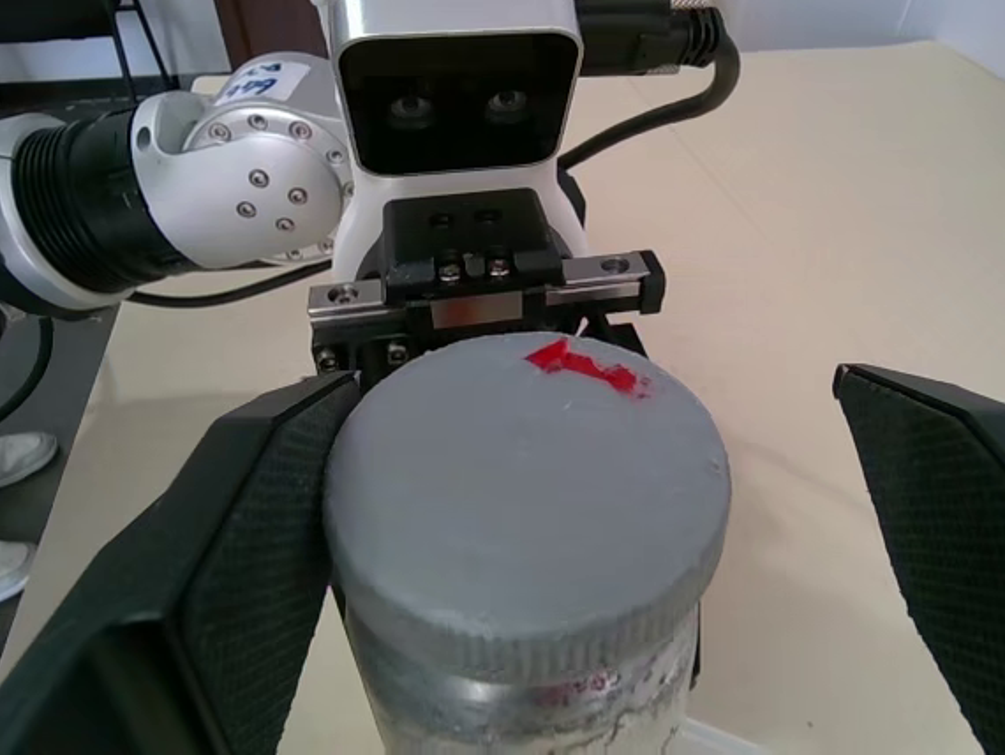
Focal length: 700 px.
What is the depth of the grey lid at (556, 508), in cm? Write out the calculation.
Physical span: about 4.3 cm
Opposite edges: (327, 508), (727, 508)
Span in pixels = 727 - 327 = 400 px
Distance from the camera = focal length * physical span / span in pixels = 700 * 4.3 / 400 = 7.5 cm
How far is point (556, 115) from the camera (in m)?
0.134
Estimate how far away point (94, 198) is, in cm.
20.7
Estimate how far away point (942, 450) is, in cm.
7.7
